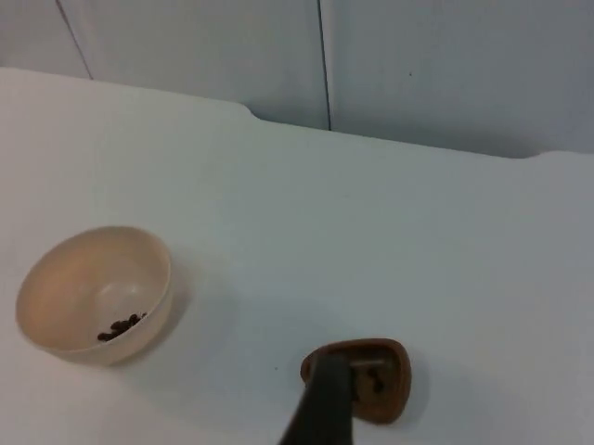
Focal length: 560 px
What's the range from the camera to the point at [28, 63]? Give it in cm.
About 93 cm.
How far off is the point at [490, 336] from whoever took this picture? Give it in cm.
51 cm, roughly.
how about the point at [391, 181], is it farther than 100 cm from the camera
No
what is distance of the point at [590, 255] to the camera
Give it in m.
Around 0.56 m.
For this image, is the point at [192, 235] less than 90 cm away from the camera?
Yes
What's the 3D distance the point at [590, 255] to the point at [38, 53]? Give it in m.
Estimated: 0.83 m.
